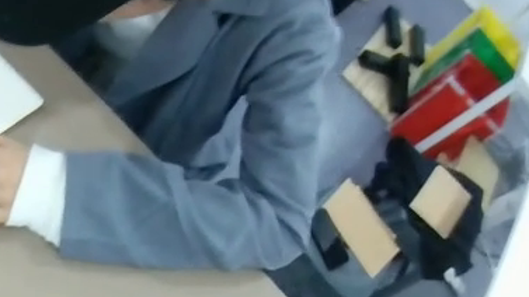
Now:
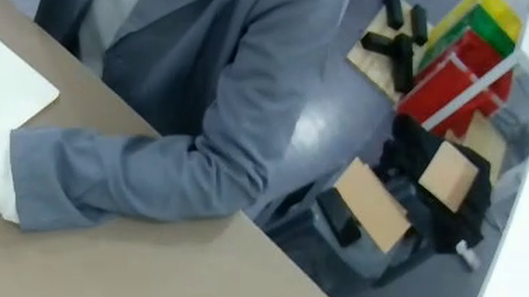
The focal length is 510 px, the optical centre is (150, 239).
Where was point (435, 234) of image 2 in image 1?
[423, 260]
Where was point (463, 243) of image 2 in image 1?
[452, 270]
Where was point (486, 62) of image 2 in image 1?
[484, 87]
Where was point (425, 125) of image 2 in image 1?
[418, 147]
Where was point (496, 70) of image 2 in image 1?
[493, 96]
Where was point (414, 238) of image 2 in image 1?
[401, 263]
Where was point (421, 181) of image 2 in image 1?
[412, 205]
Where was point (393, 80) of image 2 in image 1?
[388, 100]
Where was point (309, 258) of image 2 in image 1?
[294, 278]
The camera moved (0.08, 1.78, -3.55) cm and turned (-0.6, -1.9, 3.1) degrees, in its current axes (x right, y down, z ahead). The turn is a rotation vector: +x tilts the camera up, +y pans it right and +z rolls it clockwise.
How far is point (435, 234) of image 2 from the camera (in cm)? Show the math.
Same point in image 1: (423, 260)
Lens distortion: too large to triangulate
Estimated depth ≈ 132.1 cm
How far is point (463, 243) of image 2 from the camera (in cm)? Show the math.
Same point in image 1: (452, 270)
Lens distortion: too large to triangulate
Estimated depth ≈ 126.0 cm
